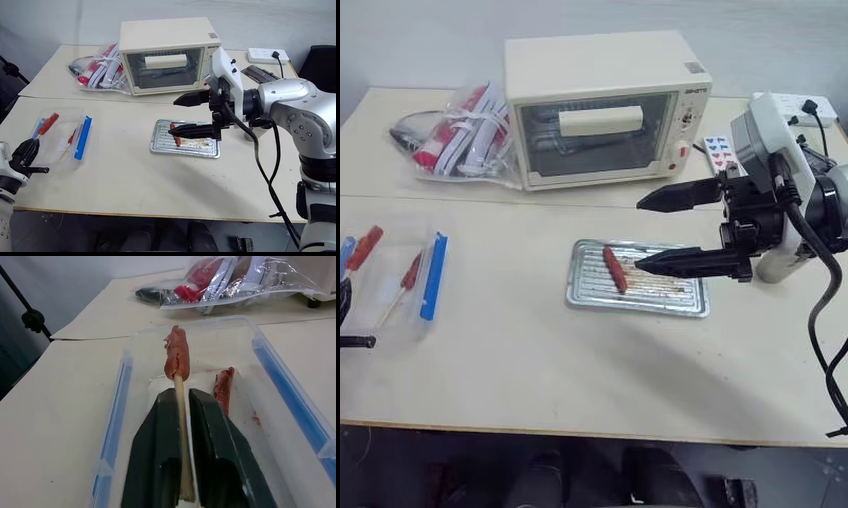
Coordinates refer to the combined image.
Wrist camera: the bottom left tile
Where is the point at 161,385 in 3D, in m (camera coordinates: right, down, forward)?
(-0.005, 0.003, 0.239)

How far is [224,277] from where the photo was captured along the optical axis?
34.0cm

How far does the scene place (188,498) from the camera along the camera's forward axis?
0.219 ft

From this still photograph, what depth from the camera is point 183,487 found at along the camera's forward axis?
6.7 centimetres

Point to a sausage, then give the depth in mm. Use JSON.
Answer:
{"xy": [176, 355], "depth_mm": 125}

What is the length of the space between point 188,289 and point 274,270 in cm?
13.7

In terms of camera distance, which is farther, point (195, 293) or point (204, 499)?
point (195, 293)

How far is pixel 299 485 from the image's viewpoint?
0.144 m

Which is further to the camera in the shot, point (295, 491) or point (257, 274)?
point (257, 274)

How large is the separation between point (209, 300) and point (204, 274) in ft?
0.256

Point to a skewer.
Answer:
(183, 429)

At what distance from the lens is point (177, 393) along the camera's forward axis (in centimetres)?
9.8

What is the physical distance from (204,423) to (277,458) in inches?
5.06

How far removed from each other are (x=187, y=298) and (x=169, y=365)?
268 millimetres

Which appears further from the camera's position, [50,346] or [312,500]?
[50,346]

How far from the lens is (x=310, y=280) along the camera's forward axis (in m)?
0.300

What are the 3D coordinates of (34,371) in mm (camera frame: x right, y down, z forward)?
(-218, -20, 339)

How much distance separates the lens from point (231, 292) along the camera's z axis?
31.7 cm

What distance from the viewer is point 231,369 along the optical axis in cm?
22.7
